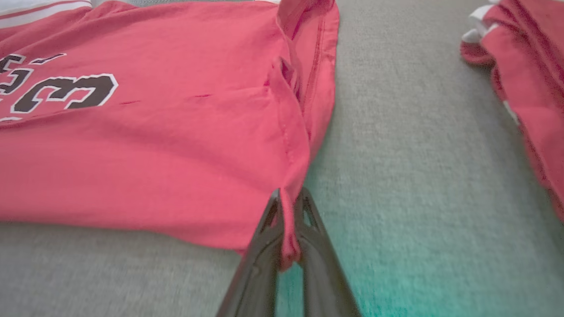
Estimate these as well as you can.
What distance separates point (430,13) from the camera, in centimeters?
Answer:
Close to 21.4 centimeters.
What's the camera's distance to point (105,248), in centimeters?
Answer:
10.7 centimeters or so.
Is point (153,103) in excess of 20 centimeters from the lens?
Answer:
No
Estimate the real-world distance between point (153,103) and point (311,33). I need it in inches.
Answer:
About 4.7 inches.
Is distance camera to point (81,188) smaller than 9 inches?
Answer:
Yes
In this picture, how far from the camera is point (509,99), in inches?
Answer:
Approximately 4.1 inches.
